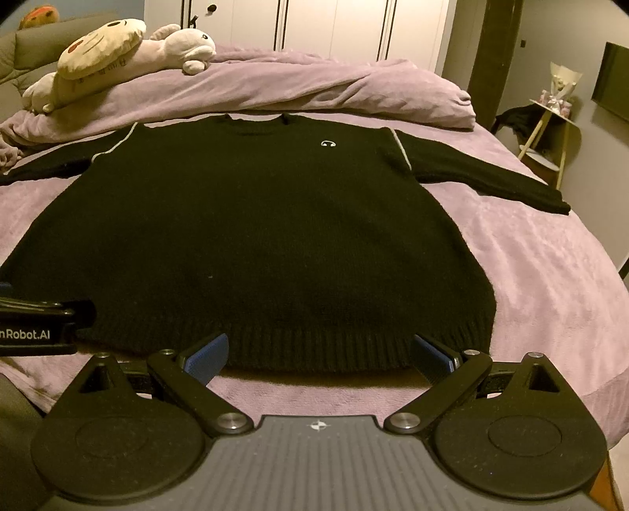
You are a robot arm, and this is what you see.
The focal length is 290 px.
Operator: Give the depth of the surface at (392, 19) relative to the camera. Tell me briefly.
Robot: The scene depth at the surface at (392, 19) is 1.595 m.
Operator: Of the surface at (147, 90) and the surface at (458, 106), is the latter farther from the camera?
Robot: Yes
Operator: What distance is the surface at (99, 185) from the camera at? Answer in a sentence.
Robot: Measured from the camera, the surface at (99, 185) is 0.355 m away.
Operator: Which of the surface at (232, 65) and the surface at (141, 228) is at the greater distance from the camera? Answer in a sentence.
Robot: Comparing the surface at (141, 228) and the surface at (232, 65), the more distant object is the surface at (232, 65).
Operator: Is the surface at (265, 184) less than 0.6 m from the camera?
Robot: Yes
